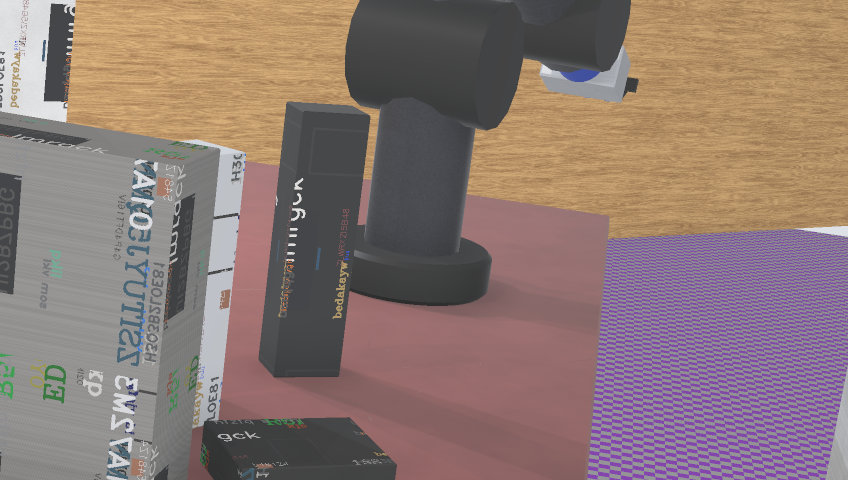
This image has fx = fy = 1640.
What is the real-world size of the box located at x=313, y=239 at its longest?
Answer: 7.3 inches
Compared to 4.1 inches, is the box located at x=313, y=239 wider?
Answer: nope
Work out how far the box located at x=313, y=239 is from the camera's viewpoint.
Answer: 42.9 inches
